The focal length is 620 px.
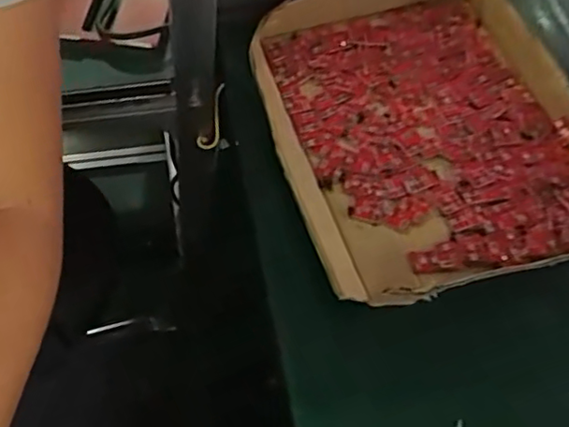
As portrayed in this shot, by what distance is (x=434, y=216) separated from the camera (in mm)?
559

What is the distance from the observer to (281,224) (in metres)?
0.54

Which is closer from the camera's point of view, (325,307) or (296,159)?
(325,307)

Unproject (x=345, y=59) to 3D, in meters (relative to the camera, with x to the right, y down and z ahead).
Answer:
(0.054, -0.148, 0.642)

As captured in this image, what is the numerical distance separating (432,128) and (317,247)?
0.17m

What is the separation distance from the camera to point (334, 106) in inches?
24.01

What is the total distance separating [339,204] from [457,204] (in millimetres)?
98

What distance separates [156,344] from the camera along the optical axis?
3.757 ft

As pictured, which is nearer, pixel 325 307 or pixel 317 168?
pixel 325 307

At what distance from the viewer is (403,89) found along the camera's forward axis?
0.63m

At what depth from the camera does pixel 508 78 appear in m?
0.63

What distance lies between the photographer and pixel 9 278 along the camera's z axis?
0.24m

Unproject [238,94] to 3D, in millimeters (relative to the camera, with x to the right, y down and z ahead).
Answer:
(-47, -112, 598)

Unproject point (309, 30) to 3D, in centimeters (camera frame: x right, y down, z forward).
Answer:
(2.0, -18.2, 65.6)

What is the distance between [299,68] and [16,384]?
0.46m

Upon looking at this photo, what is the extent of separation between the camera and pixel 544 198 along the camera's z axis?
576 millimetres

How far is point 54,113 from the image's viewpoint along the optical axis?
26.3 cm

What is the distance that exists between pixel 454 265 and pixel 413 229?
4.6cm

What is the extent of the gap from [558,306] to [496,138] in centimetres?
15.8
